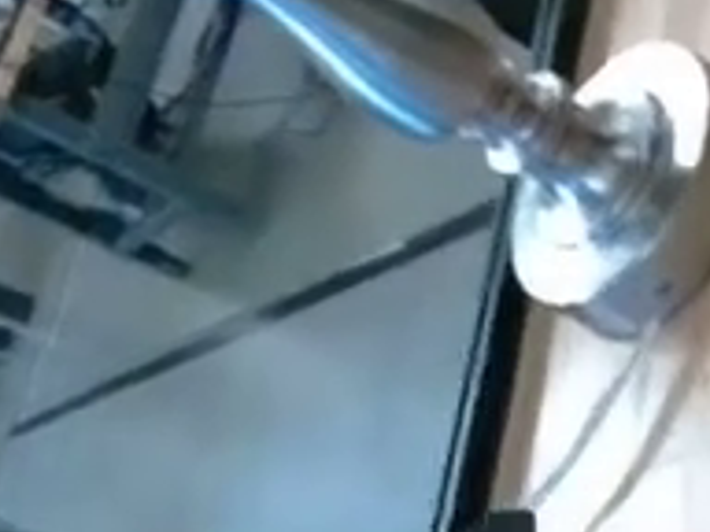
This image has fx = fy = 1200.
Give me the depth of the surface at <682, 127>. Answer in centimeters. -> Roughly 49.4 cm.
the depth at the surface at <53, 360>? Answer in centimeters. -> 479.4 cm.
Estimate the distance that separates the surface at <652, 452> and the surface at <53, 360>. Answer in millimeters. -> approx 4517 mm
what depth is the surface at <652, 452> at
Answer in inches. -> Around 18.1 in.
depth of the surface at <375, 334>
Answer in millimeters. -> I'd say 3073 mm.
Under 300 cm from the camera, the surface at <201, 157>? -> no
